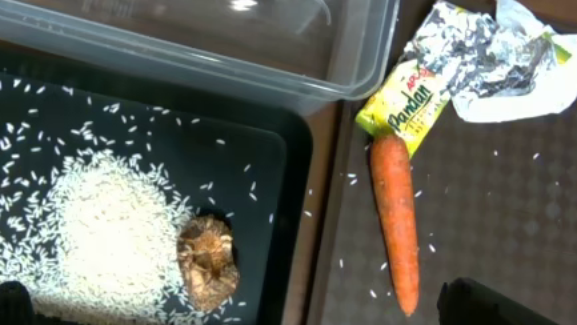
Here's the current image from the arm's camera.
How far back from the lens is the point at (4, 267)? Tell me briefly. Maybe 29.0 centimeters.
From the camera, how far is the point at (133, 279)? Tell me briefly. Looks like 30.8 centimeters.
How much more distant from the viewpoint is the point at (507, 88) than the point at (80, 288)? Tell me briefly. Just about 5.2 centimeters.
Is it the case that the point at (8, 85) lies farther from the camera than the point at (513, 225)? no
In three-dimensional space, how far apart are the point at (4, 267) and the point at (8, 85)? Tell me briefly. I'd say 13.5 centimeters.
